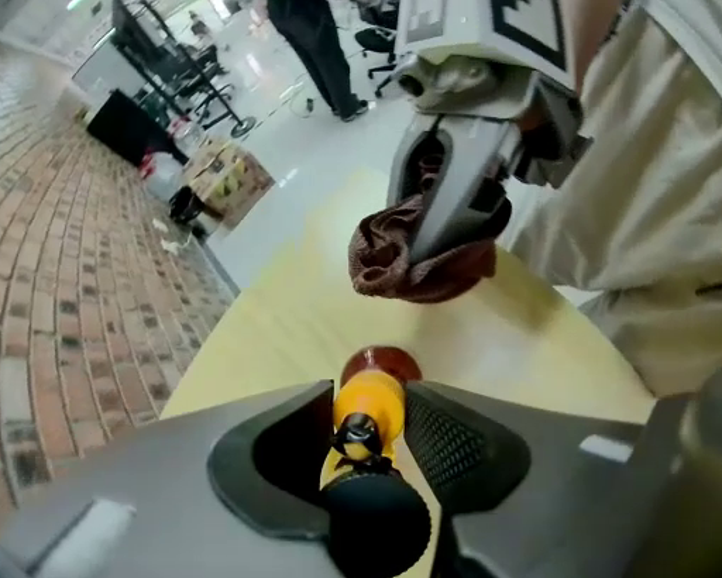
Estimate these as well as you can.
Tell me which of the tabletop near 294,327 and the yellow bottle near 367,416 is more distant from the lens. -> The tabletop.
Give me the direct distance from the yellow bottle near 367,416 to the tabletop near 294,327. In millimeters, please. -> About 188 mm.
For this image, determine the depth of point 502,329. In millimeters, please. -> About 208 mm.
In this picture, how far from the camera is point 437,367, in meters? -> About 0.217 m.
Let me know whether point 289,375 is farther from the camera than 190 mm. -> Yes.
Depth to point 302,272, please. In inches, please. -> About 10.8 in.
